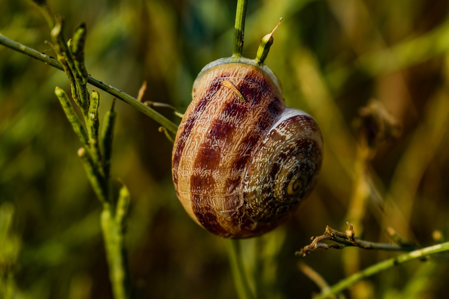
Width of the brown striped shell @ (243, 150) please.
2.6 cm

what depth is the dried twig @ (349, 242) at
10.0 cm

